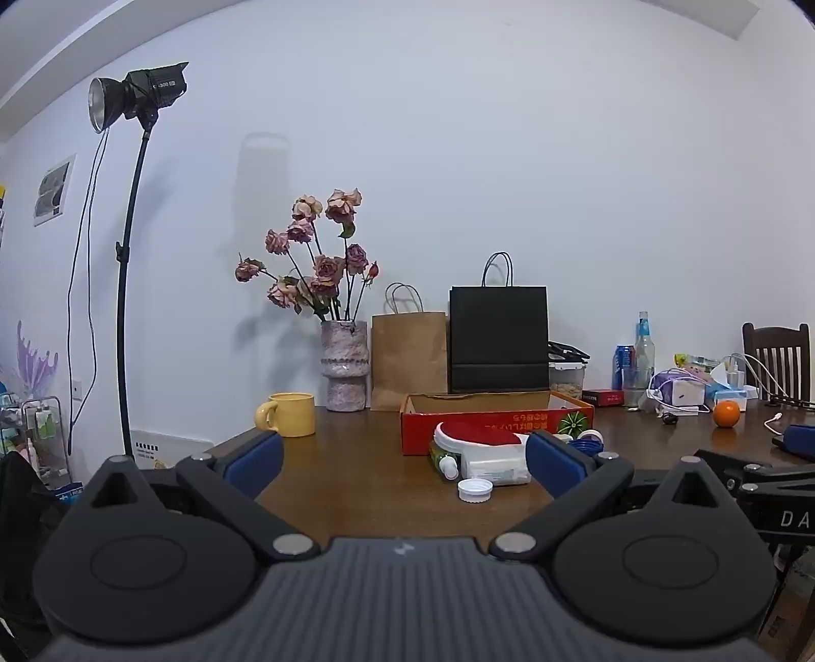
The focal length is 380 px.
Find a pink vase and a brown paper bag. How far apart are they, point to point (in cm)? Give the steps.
Pink vase: pixel (346, 366), depth ≈ 96.3 cm
Brown paper bag: pixel (408, 343), depth ≈ 101.2 cm
Gap in the image plane ≈ 16.9 cm
Depth gap = 101.2 - 96.3 = 4.9 cm
Straight-line distance = √(gap in the image plane² + depth gap²) = √(16.9² + 4.9²) = 17.6 cm
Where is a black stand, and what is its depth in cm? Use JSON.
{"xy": [123, 249], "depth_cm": 79.0}
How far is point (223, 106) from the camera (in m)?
1.140
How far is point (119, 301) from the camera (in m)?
0.805
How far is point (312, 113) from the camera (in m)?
1.104
